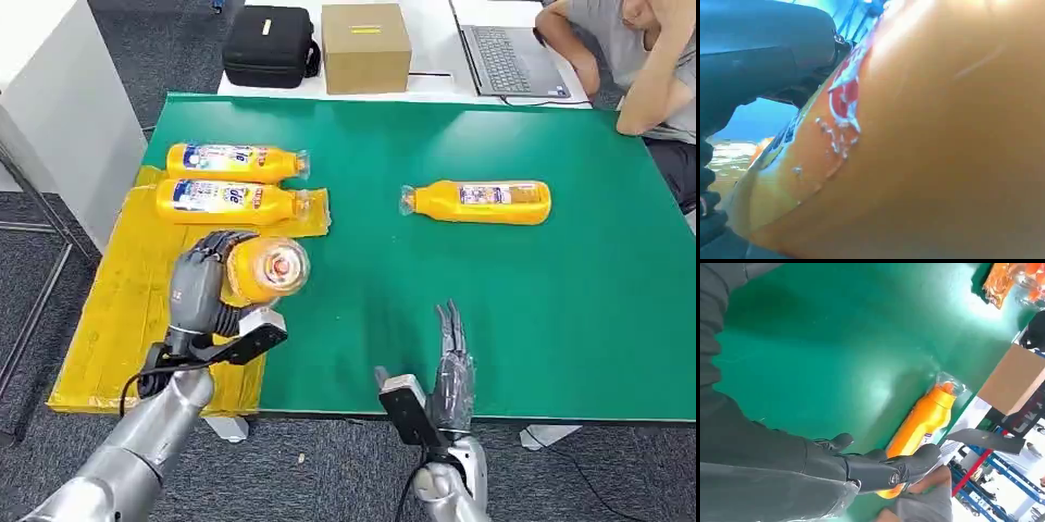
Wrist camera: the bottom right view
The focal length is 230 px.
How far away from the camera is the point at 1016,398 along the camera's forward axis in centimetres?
69.0

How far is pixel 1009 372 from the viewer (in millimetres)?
697

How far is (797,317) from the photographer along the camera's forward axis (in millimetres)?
184

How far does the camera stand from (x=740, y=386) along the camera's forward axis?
186 mm

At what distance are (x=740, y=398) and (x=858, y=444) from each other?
23.8cm

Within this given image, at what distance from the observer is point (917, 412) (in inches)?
16.65

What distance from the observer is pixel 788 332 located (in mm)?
186

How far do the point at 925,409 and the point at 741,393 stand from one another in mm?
304

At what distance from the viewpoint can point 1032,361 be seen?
0.66m

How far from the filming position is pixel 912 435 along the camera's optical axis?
0.42m

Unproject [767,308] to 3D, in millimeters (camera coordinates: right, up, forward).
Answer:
(-73, 59, 165)

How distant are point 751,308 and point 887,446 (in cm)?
37.0

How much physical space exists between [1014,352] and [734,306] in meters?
0.75

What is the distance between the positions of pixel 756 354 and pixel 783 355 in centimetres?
2.1

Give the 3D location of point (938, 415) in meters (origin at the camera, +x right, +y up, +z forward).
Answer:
(0.118, -0.041, 0.414)

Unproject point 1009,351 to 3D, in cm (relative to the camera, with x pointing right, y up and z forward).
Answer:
(42.3, 12.6, 70.0)

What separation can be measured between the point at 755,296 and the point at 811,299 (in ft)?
0.13

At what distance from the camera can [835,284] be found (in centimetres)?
18.9
